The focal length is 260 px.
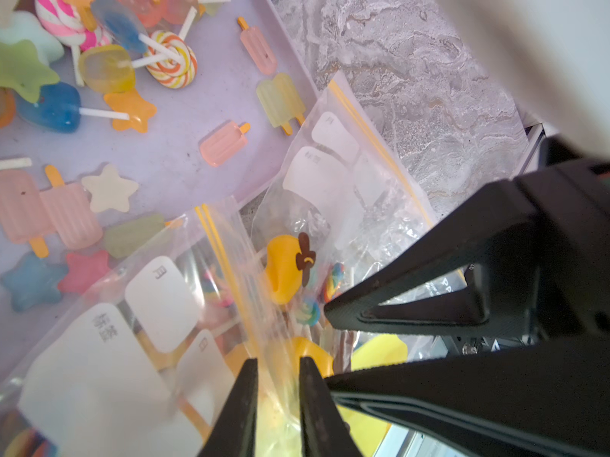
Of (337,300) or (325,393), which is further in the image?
(337,300)

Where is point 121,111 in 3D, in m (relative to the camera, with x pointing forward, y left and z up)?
(0.117, 0.091, 0.054)

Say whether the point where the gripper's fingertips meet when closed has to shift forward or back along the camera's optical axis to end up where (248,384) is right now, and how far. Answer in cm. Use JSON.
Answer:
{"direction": "back", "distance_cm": 1.8}

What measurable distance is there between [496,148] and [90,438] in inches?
17.71

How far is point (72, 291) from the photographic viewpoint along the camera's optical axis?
0.102 meters

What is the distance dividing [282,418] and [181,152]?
12.9 cm

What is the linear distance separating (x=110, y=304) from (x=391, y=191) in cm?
15.9

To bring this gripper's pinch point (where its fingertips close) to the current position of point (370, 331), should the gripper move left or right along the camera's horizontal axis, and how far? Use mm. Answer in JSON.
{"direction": "right", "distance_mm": 39}

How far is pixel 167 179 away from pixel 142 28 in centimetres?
6.5

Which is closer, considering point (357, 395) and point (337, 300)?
point (357, 395)

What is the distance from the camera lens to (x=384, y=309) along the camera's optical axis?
0.391ft

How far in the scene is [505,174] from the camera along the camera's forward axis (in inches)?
14.49

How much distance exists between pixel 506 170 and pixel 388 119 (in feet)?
0.755

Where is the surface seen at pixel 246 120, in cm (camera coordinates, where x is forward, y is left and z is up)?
(15.8, 3.7, 6.4)

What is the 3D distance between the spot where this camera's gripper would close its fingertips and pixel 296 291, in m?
0.031

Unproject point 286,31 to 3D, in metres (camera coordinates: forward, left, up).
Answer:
(0.167, 0.013, 0.122)

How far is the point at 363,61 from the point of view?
229mm

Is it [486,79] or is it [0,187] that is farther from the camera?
[486,79]

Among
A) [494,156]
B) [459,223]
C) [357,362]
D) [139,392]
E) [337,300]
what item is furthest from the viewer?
[494,156]

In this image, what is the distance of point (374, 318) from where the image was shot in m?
0.118

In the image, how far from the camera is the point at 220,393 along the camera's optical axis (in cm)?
8.6

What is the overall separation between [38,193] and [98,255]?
0.033 m

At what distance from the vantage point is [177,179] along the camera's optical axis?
5.20 inches

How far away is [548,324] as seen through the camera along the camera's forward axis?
102mm

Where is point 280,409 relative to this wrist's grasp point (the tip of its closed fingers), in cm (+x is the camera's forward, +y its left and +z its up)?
(0.6, 0.1, -1.8)

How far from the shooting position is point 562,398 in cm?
5.6

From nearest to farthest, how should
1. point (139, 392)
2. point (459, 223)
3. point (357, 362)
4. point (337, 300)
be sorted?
point (139, 392) < point (459, 223) < point (337, 300) < point (357, 362)
